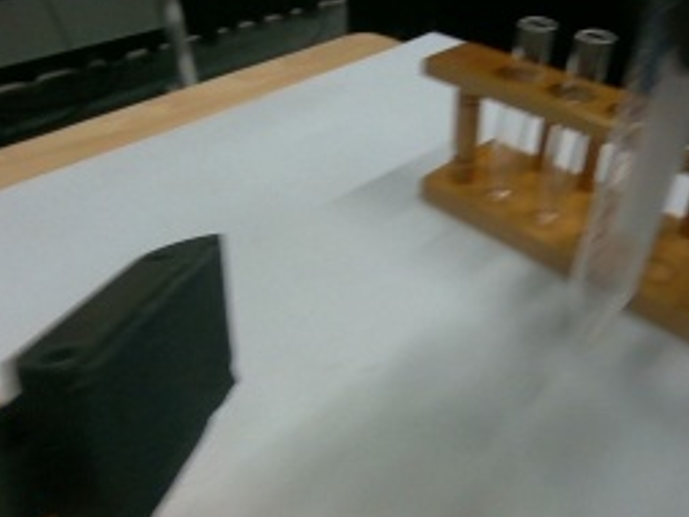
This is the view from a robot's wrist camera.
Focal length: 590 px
Do you think the spot at (265,444) or the spot at (156,434) is closer to the camera?
Between the spot at (265,444) and the spot at (156,434), the lens is nearest to the spot at (156,434).
distance from camera to the spot at (281,36) in centimetres? A rough figure will do.
The camera depth at the spot at (281,36) is 231 centimetres.
If you stretched a string from the spot at (358,77) straight to the spot at (268,129), how long would it be in centimetres? A rough figure will do.
A straight line from the spot at (358,77) to the spot at (268,129) would be 11 centimetres long.
What's nearer the camera in this picture, the spot at (633,466) or the spot at (268,129)?
Of the two, the spot at (633,466) and the spot at (268,129), the one nearest the camera is the spot at (633,466).
Is it the spot at (164,219) or the spot at (358,77) that's closer to the camera?
The spot at (164,219) and the spot at (358,77) differ in depth, and the closer of them is the spot at (164,219).
Find the distance between the spot at (164,219) and the spot at (265,444). Use centimetres. A rough figure will do.
The distance of the spot at (164,219) from the spot at (265,444) is about 17 centimetres.
